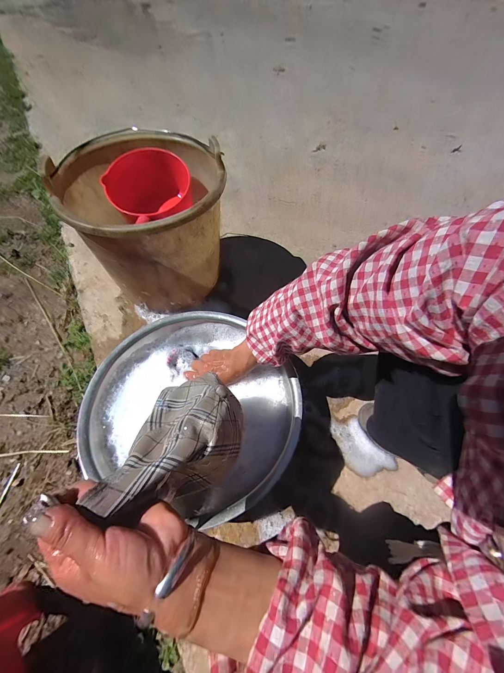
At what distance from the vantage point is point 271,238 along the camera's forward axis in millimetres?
859

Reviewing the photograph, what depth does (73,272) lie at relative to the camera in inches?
30.44

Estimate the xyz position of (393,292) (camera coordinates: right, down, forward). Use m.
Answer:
(0.126, -0.039, 0.240)

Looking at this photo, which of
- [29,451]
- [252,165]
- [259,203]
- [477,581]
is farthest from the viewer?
[252,165]

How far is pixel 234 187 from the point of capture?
1009 mm

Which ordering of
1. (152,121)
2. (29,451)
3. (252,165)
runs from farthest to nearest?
(152,121)
(252,165)
(29,451)

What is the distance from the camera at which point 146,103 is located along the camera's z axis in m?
1.401

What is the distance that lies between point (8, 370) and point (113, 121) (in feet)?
4.307

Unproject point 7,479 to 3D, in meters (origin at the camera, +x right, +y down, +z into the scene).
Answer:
(-0.470, 0.275, 0.520)

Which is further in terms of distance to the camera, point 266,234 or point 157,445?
point 266,234

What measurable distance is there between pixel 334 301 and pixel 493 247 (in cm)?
12.8

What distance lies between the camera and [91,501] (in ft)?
0.616

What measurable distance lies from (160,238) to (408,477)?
63.1 centimetres

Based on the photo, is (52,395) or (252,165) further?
(252,165)

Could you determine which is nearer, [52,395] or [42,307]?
[52,395]

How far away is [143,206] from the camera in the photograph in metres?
0.747

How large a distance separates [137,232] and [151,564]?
43.6 centimetres

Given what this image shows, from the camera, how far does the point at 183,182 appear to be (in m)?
0.650

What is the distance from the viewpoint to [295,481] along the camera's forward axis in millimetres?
493

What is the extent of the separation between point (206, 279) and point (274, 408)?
34.6cm

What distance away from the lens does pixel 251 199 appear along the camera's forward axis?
3.217ft

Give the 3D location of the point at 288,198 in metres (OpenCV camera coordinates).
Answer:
(0.132, -0.496, 0.970)

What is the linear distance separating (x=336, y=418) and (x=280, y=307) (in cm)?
31.5
